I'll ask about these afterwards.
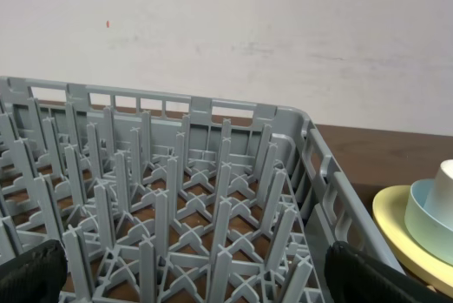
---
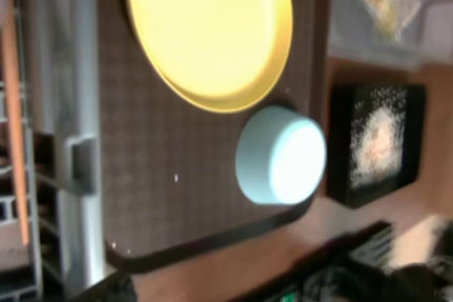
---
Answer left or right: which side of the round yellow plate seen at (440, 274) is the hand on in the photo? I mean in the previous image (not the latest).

left

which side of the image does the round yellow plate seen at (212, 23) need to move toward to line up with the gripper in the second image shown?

right

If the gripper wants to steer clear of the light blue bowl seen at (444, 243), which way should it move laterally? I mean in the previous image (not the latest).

left

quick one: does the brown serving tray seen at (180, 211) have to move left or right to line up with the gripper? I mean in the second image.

right

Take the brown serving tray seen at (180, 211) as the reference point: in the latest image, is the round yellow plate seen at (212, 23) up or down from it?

up

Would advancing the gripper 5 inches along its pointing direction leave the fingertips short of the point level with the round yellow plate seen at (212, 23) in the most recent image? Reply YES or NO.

YES

